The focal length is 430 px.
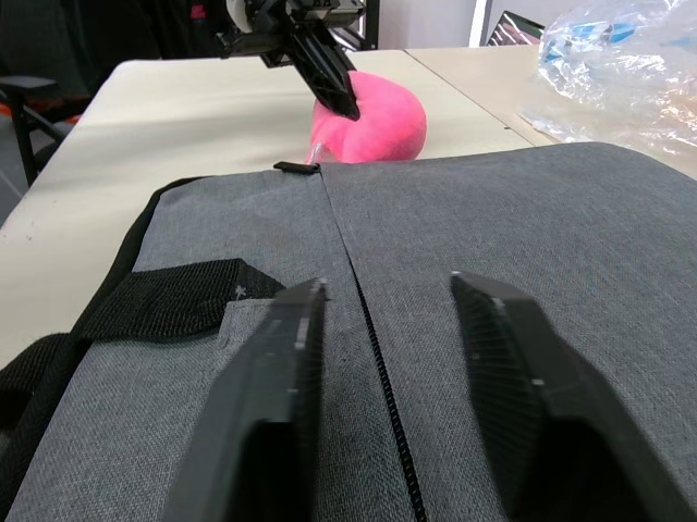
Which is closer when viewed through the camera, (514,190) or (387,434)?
(387,434)

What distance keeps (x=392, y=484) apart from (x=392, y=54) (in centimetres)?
60.2

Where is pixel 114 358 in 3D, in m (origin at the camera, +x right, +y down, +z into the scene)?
(-0.067, 0.029, 0.122)

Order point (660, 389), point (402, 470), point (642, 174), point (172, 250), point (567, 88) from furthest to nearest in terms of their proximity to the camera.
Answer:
point (567, 88) → point (642, 174) → point (172, 250) → point (660, 389) → point (402, 470)

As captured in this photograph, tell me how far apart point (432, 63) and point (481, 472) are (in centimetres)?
56.2

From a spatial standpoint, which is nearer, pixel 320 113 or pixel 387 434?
pixel 387 434

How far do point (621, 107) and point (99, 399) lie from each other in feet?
1.37

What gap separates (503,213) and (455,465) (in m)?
0.12

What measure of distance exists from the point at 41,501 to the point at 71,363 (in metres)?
0.04

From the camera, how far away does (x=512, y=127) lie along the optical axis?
39.4cm

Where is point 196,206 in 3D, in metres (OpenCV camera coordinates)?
(-0.073, -0.024, 0.205)

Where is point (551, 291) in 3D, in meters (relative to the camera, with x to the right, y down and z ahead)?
(0.066, 0.012, 0.140)

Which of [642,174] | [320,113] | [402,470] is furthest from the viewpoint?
[320,113]

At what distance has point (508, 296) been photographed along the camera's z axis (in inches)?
3.17

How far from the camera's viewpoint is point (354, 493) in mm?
86

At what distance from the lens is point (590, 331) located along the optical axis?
0.410ft

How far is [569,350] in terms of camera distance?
0.219 feet

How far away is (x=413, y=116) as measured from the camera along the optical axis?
0.28 metres

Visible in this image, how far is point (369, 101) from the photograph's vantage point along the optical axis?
0.952 ft

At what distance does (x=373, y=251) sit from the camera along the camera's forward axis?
0.16 meters

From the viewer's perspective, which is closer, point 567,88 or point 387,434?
point 387,434

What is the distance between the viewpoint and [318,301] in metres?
0.09

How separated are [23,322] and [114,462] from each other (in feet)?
0.45
